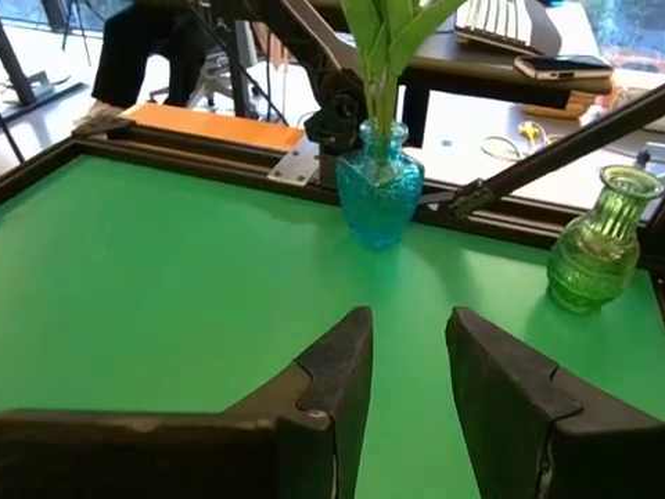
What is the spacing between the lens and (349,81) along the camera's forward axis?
1.439 feet

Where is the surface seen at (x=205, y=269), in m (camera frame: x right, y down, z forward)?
(-0.128, 0.020, 0.464)

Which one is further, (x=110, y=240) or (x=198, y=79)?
(x=198, y=79)

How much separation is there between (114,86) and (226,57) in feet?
1.921

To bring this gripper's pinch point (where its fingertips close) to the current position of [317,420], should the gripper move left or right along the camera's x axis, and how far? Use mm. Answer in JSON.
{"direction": "left", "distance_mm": 19}

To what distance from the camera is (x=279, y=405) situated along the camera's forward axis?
62mm

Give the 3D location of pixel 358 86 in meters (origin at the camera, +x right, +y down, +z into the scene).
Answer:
(0.026, -0.159, 0.439)

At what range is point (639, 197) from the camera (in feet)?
1.134

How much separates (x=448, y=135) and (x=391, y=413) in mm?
2451

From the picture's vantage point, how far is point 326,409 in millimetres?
61

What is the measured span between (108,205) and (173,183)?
0.080 meters

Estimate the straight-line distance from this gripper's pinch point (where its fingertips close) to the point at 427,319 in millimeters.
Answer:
317

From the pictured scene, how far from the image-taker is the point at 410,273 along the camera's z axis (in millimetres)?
462

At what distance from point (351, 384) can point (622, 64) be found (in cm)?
347.0

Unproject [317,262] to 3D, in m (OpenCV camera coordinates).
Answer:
(-0.014, 0.014, 0.473)

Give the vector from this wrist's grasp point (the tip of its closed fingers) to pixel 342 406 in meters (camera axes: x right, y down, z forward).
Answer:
(-0.016, 0.004, -0.040)

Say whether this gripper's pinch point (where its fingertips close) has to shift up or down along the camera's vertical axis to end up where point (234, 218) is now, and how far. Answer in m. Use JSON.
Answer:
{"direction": "up", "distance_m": 0.056}

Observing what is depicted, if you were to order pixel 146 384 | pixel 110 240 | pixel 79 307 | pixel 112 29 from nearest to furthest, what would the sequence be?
1. pixel 146 384
2. pixel 79 307
3. pixel 110 240
4. pixel 112 29

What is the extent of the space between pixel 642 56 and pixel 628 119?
321.2 centimetres

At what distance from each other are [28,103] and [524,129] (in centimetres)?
295.0

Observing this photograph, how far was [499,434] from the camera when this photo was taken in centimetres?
7.2

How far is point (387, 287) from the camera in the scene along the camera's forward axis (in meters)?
0.447

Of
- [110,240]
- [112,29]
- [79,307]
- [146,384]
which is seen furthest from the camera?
[112,29]

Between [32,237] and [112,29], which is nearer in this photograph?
[32,237]

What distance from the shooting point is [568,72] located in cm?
75.2

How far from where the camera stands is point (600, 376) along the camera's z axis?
36.5cm

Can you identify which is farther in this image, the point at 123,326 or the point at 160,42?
the point at 160,42
